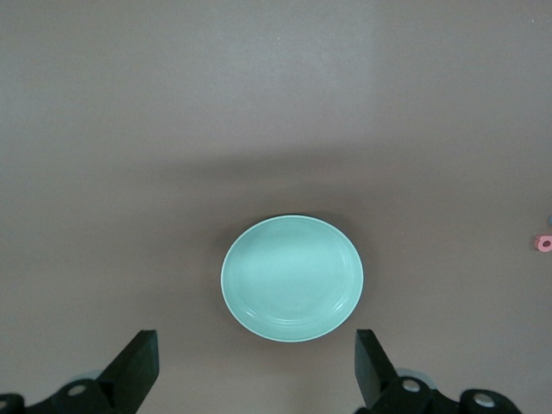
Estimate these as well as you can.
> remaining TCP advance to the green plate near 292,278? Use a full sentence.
Counting only the direction the gripper points, the green plate near 292,278 is ahead of the jaw tips by 12.5 in.
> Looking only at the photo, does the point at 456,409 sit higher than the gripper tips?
No.
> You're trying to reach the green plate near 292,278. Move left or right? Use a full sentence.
In the photo, the green plate near 292,278 is found to the right of the gripper.
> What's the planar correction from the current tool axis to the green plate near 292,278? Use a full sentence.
To line the gripper up with the green plate near 292,278 in its own frame, it should move 1.2 in right and 2.5 in down.
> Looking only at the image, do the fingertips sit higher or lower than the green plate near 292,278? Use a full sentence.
In the image, the fingertips appear lower than the green plate near 292,278.
